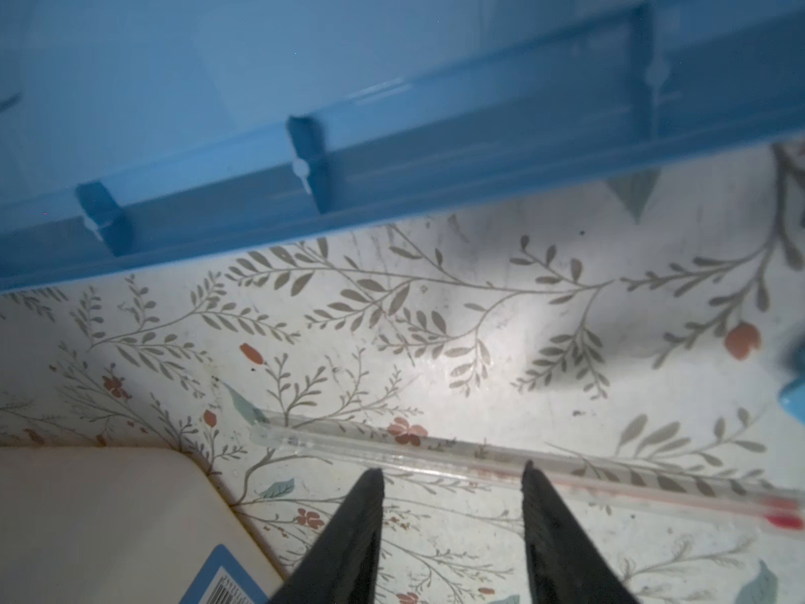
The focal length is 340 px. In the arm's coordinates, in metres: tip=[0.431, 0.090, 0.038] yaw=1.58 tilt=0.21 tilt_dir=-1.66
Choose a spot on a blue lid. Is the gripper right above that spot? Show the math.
Blue lid: pixel (183, 131)
Spot straight below the gripper: (465, 413)
Offset right in the picture: about -0.072 m
Offset up in the picture: about 0.085 m
Picture right, in the arm's axes = (cos(yaw), sin(yaw)) = (cos(1.58), sin(1.58)) = (-0.009, 1.000)
Picture up, in the arm's axes = (-sin(yaw), cos(yaw)) = (-1.000, -0.009)
Move = offset right * picture right + offset up * picture up = -0.072 * (-0.009, 1.000) + 0.085 * (-1.000, -0.009) = (-0.084, -0.073) m
Goal = tip + move = (0.431, 0.090) + (-0.084, -0.073) = (0.347, 0.017) m
Distance to move = sqrt((-0.084)^2 + (-0.073)^2) = 0.111 m
Lined up (within 0.02 m)? 0.111 >= 0.02, so no
